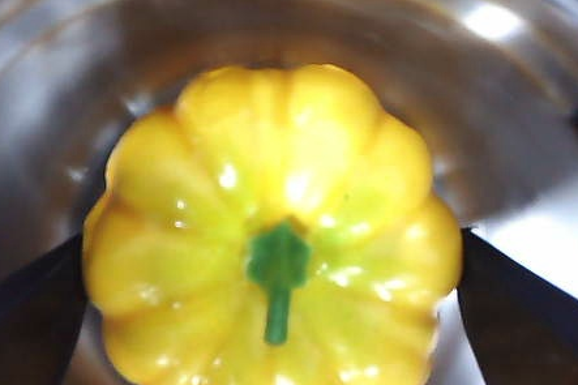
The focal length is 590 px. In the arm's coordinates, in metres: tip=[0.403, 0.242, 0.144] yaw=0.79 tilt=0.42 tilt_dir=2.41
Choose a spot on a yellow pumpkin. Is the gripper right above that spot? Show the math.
Yellow pumpkin: at (273, 232)
Spot straight below the gripper: (274, 253)
Offset right in the picture ≈ -0.001 m
Offset up in the picture ≈ 0.008 m
Picture right, in the arm's axes = (cos(yaw), sin(yaw)) = (cos(0.79), sin(0.79)) = (0.704, 0.710)
Picture up, in the arm's axes = (-sin(yaw), cos(yaw)) = (-0.710, 0.704)
Move = offset right × picture right + offset up × picture up = -0.001 × (0.704, 0.710) + 0.008 × (-0.710, 0.704) = (-0.006, 0.005) m
Target = tip + move = (0.403, 0.242) + (-0.006, 0.005) = (0.397, 0.247) m
Distance to move = √((-0.006)² + 0.005²) = 0.008 m
Lined up (within 0.02 m)? 0.008 < 0.02, so yes
